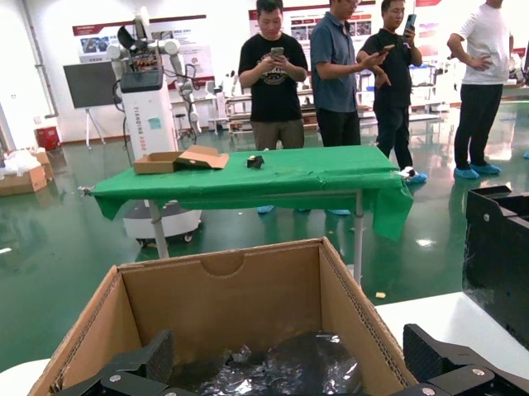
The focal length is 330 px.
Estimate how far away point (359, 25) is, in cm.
543.4
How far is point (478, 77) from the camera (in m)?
2.530
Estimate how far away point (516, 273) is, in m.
0.389
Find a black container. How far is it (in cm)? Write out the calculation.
Location: (497, 253)
Edges: (495, 187), (495, 319)
Size in pixels = 319 − 187 = 132 px
Actual size ≈ 18.0 cm
Distance = focal length × actual size / size in pixels = 330 × 18.0 / 132 = 45.0 cm
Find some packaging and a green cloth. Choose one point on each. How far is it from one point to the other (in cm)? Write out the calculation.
Packaging: at (201, 157), depth ≈ 146.1 cm
Green cloth: at (318, 177), depth ≈ 112.9 cm
Gap in the image plane ≈ 48.4 cm
Depth gap = 146.1 − 112.9 = 33.2 cm
Distance = √(gap in the image plane² + depth gap²) = √(48.4² + 33.2²) = 58.7 cm
